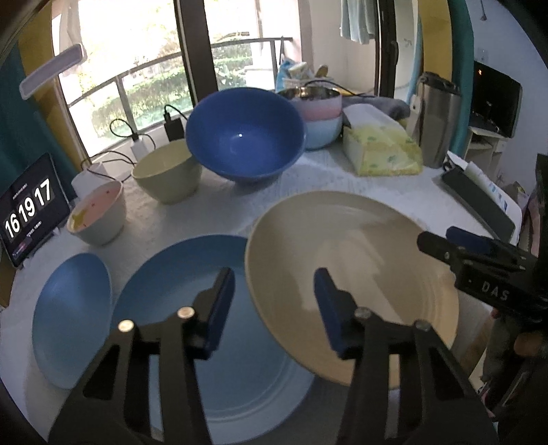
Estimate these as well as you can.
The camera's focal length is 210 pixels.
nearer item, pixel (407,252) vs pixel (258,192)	pixel (407,252)
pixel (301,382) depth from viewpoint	4.3 in
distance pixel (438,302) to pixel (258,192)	10.2 in
